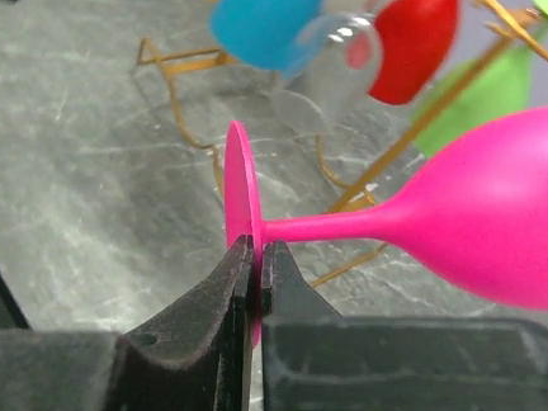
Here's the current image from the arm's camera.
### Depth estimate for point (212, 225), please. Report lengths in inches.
21.2 inches.

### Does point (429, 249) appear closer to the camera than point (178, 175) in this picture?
Yep.

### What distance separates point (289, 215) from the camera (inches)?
23.0 inches.

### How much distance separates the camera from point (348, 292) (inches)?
22.1 inches.

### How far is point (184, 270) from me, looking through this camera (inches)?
19.7 inches.

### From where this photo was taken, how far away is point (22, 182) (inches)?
19.1 inches.

